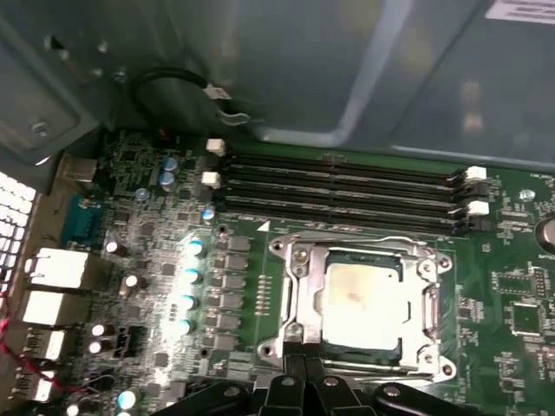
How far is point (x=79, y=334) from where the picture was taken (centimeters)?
around 17.6 cm
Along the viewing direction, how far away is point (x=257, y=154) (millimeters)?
around 205 mm
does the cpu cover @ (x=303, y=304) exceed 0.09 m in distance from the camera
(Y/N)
Y
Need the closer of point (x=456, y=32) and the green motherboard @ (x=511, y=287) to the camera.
point (x=456, y=32)
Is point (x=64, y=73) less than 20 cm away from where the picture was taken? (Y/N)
Y
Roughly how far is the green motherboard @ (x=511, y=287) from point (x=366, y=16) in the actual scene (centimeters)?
around 16.4 cm
